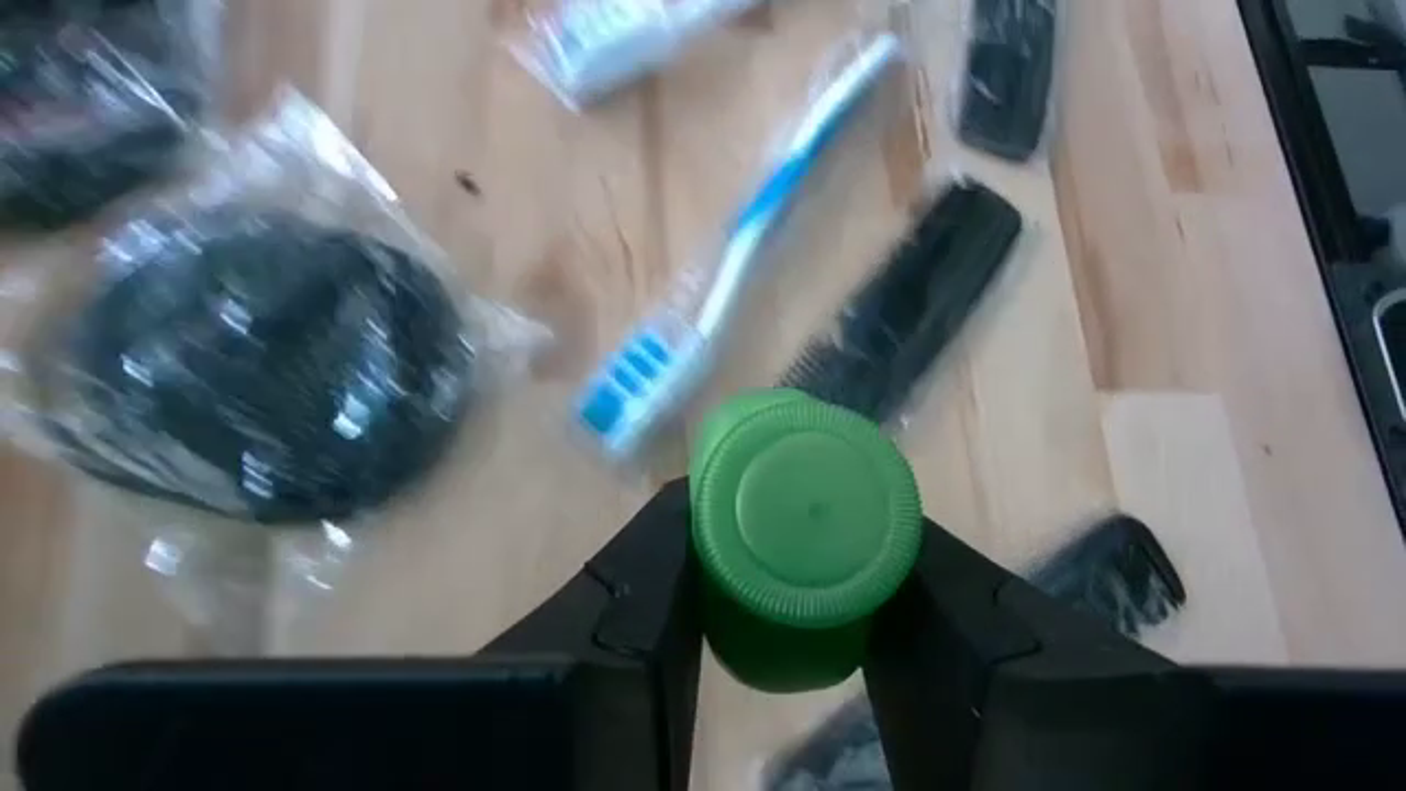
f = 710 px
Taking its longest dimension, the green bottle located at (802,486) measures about 0.03 m.
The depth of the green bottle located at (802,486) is 0.07 m.
